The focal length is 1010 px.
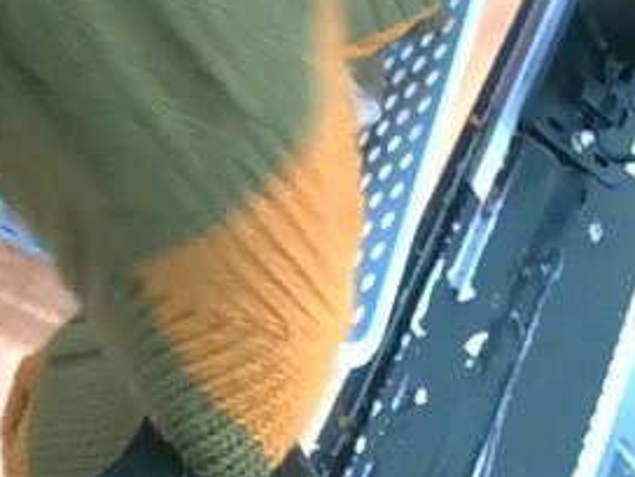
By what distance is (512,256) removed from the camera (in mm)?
548

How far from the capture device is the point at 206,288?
0.10 meters

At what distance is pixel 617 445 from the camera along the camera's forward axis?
54.7 centimetres

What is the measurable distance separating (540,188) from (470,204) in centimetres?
4.9

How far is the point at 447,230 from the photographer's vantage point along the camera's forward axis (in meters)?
0.54

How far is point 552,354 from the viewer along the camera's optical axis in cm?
54.1

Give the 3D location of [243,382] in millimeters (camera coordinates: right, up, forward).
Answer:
(-8, -14, 100)

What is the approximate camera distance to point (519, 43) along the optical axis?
595 mm

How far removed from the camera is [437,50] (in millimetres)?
466

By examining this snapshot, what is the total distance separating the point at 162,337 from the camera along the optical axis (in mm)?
96

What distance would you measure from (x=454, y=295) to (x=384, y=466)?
98 millimetres

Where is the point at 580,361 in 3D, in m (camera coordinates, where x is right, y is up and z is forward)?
(0.138, -0.066, 0.549)

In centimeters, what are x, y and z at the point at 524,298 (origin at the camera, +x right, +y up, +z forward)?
(10.7, -3.2, 54.4)

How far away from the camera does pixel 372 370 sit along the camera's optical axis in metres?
0.49

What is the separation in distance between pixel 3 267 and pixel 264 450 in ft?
1.09
